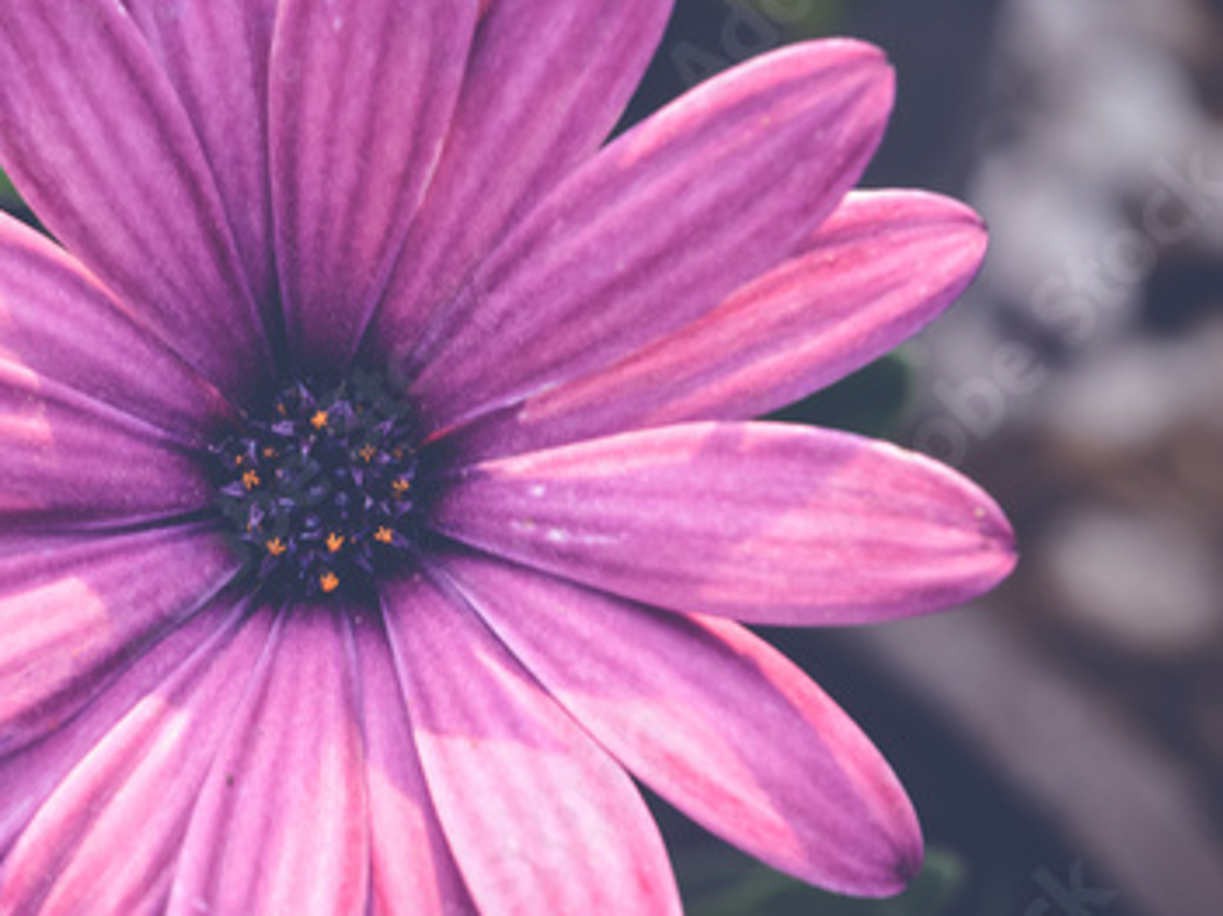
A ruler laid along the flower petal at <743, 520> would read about 2.3cm.
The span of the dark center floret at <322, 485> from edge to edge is 1.0cm.
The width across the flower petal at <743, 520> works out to 0.8cm.
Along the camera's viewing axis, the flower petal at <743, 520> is 9.7cm out.
